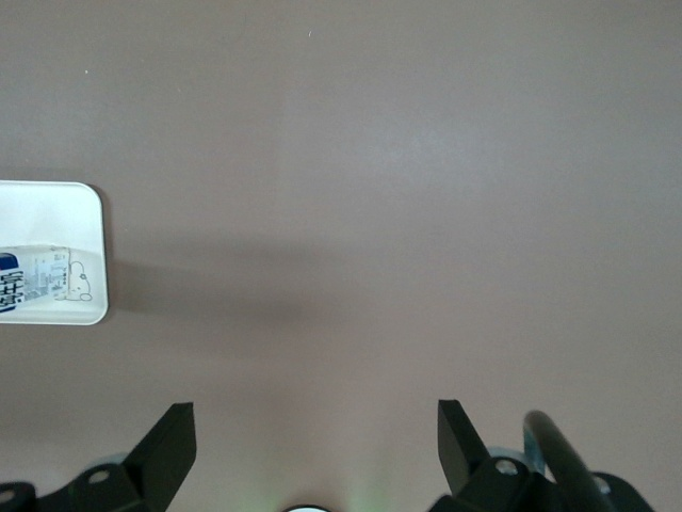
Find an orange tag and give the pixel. I don't see an orange tag.
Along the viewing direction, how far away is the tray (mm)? The tray sits about 620 mm away.
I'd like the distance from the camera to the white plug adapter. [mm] This photo doesn't show any white plug adapter.
